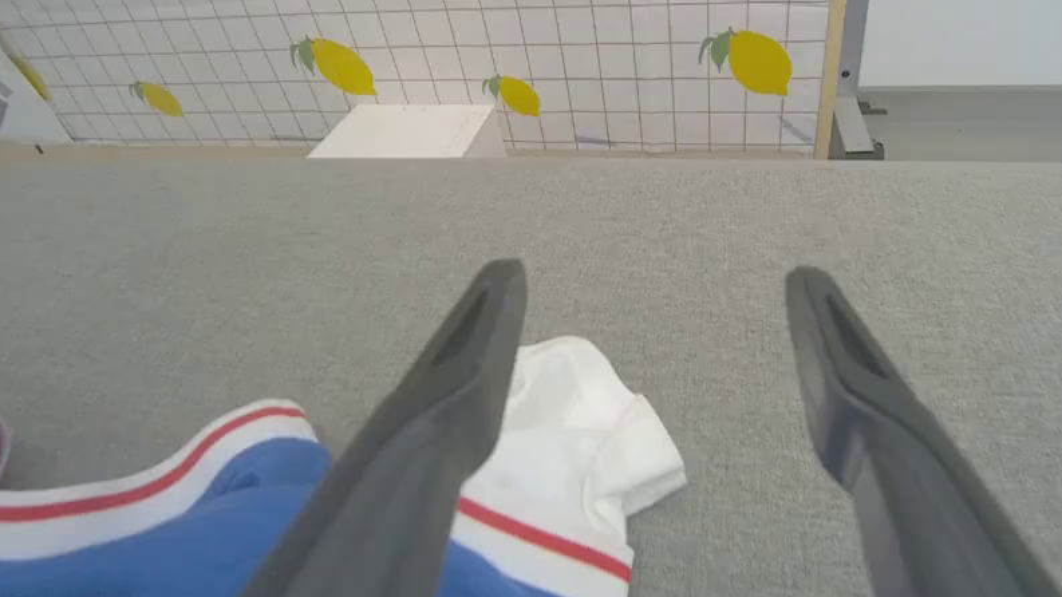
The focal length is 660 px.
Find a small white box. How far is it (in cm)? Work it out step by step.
Location: (391, 131)
Edges: (331, 131), (498, 131)
Size in pixels = 498 - 331 = 167 px
Physical size ≈ 22.7 cm
Distance from the camera = focal length × physical size / size in pixels = 660 × 22.7 / 167 = 89.7 cm
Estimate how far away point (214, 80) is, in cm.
94.5
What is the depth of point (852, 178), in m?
0.363
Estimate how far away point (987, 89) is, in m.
0.951
